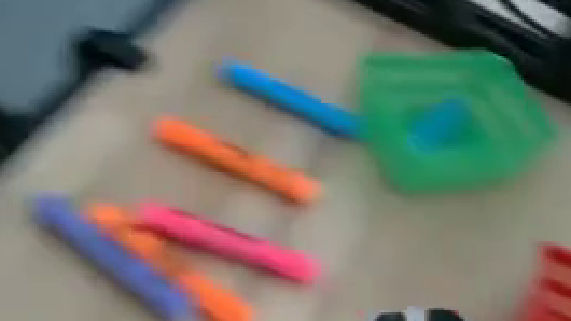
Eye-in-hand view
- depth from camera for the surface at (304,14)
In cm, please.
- 67.9 centimetres
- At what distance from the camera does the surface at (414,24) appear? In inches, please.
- 27.8 inches
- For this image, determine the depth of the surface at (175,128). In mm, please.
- 511 millimetres
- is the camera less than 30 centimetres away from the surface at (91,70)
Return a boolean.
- False
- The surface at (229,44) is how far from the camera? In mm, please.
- 614 millimetres
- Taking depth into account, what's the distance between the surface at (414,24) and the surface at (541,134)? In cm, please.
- 20.4 centimetres
